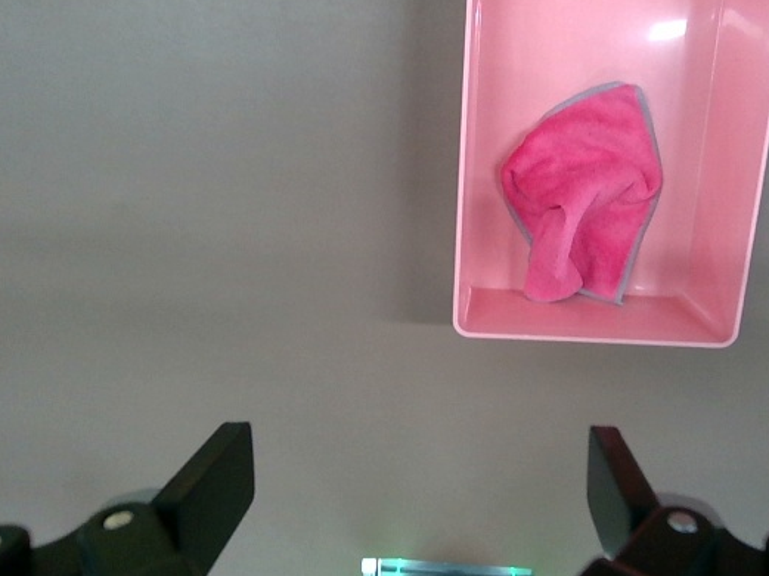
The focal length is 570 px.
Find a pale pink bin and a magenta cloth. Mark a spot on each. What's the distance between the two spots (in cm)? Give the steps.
Pale pink bin: pixel (678, 14), depth: about 51.7 cm
Magenta cloth: pixel (583, 177), depth: about 53.2 cm
Difference in the image plane: about 17.0 cm
Depth difference = 53.2 - 51.7 = 1.5 cm
Straight-line distance = sqrt(difference in the image plane^2 + depth difference^2) = sqrt(17.0^2 + 1.5^2) = 17.1 cm
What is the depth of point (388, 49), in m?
0.53
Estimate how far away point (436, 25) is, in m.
0.52
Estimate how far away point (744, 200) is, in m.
0.47
